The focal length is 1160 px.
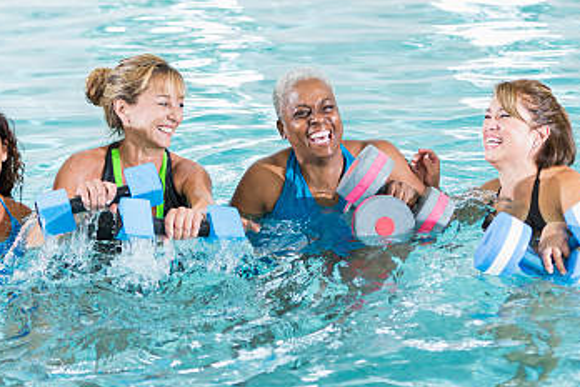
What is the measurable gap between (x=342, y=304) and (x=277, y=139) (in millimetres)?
2648

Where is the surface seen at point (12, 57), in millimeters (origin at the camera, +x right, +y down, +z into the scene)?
(-2057, -1007, 8725)

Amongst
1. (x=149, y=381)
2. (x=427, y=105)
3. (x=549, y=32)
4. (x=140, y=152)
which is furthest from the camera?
(x=549, y=32)

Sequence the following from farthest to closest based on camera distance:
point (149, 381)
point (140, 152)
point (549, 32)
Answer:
point (549, 32)
point (140, 152)
point (149, 381)

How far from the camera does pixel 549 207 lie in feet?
14.7

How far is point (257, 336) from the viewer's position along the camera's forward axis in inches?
164

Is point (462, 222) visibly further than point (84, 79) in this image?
No

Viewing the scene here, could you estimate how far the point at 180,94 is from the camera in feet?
16.1

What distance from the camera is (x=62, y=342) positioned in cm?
413

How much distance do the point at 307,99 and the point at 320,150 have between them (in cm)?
23

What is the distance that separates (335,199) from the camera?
5.15 meters

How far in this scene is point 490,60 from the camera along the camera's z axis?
8.18m

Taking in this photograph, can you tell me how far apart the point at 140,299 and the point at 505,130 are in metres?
1.55

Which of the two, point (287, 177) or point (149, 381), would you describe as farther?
point (287, 177)

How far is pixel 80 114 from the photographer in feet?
24.6

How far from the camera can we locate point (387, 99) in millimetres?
7491

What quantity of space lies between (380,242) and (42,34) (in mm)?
5240

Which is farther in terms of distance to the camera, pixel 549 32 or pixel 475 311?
pixel 549 32

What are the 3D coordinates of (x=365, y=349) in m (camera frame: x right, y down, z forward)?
(0.27, 0.55, 4.09)

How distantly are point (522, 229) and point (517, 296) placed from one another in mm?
352

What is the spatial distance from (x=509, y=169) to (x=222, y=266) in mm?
1214

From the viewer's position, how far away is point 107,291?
14.9 feet

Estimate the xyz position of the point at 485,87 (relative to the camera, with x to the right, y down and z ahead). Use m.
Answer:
(1.29, -0.70, 7.62)
